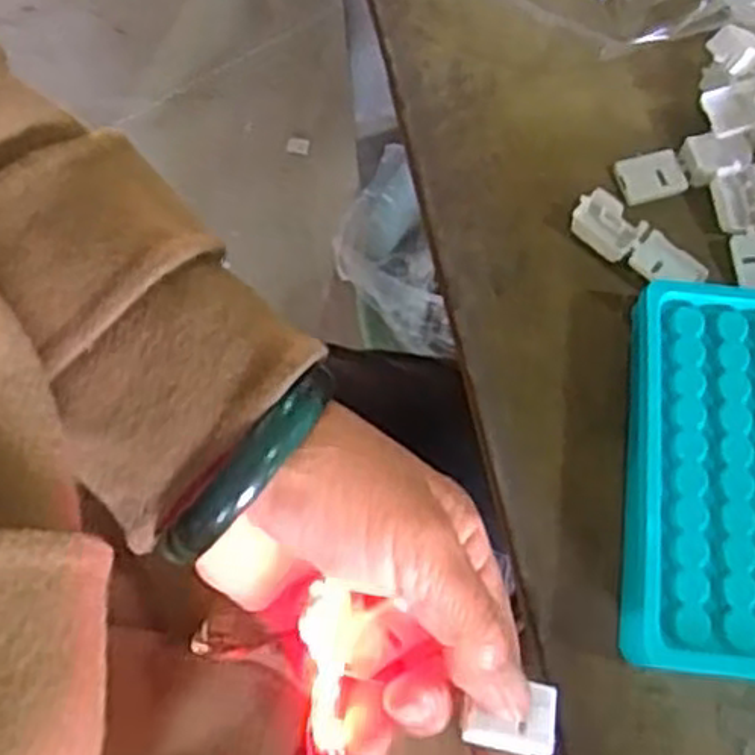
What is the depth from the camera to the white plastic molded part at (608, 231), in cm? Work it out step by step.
Opposite edges: (577, 202), (635, 247)
True span parallel to the image plane ≈ 2.8 cm
Apparent span = √((635 − 577)² + (247 − 202)²) = 73 px
Focal length ≈ 970 px
Depth = focal length × true span ÷ apparent span = 970 × 2.8 ÷ 73 = 37.2 cm
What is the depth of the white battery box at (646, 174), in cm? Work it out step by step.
Opposite edges: (618, 186), (683, 168)
True span parallel to the image plane ≈ 2.7 cm
Apparent span = √((683 − 618)² + (186 − 168)²) = 67 px
Depth = focal length × true span ÷ apparent span = 970 × 2.7 ÷ 67 = 39.1 cm
